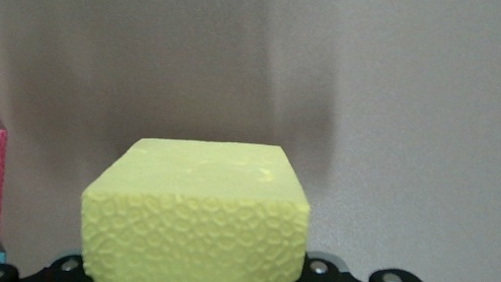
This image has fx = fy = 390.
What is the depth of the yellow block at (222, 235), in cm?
10.3
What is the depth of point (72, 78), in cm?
17.7
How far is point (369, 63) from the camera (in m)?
0.17
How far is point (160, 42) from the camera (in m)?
0.17
